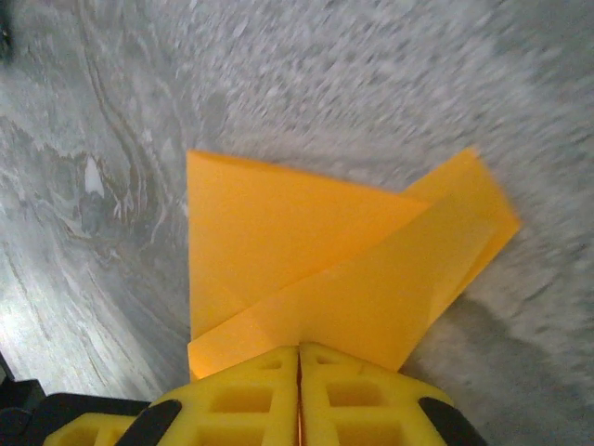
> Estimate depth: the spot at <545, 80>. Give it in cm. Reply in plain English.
Relative to the camera, the spot at <545, 80> sits at a depth of 5.5 cm.
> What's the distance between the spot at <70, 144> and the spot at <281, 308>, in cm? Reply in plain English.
Measured in 3D, the distance from the spot at <70, 144> to the spot at <281, 308> is 15.7 cm.
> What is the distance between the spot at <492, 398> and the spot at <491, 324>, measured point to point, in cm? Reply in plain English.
The real-world distance between the spot at <492, 398> and the spot at <491, 324> is approximately 1.4 cm.
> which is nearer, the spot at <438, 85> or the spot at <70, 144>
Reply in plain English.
The nearer to the camera, of the spot at <438, 85> and the spot at <70, 144>, is the spot at <438, 85>.
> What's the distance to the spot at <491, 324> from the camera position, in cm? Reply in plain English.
By my estimate, the spot at <491, 324> is 6.5 cm from the camera.
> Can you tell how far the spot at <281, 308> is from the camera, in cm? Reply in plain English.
The distance from the camera to the spot at <281, 308> is 9.2 cm.
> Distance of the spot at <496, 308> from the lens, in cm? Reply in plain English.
Seen from the camera, the spot at <496, 308> lies at a depth of 6.4 cm.
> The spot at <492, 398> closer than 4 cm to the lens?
No
